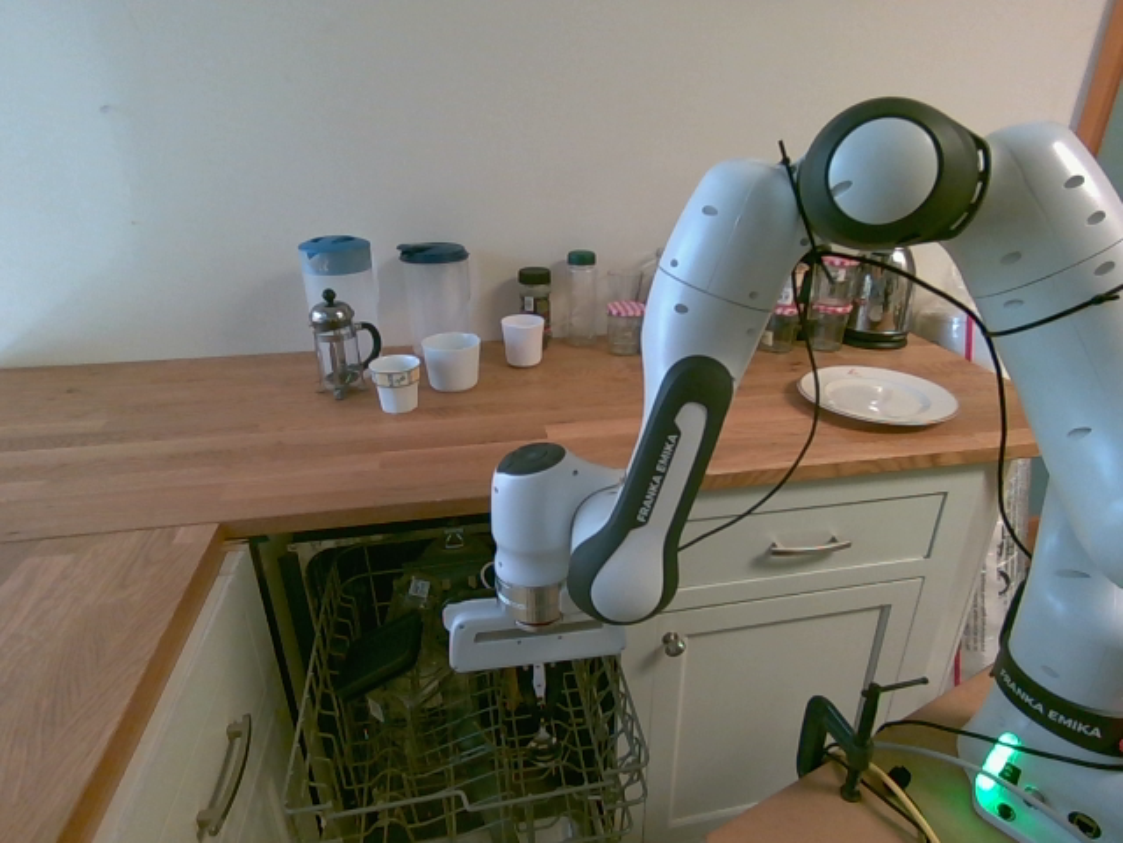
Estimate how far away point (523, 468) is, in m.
0.684
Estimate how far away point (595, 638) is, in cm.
78.4
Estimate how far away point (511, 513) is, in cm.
69.0
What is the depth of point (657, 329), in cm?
61.3
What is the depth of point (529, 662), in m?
0.786
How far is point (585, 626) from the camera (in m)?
0.779
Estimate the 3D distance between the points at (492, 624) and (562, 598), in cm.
8.8
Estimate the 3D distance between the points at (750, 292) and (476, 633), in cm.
45.5
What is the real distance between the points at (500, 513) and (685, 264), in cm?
29.7
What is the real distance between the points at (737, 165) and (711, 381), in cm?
17.6
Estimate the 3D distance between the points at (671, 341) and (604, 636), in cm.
36.2
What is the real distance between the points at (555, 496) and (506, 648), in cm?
20.4
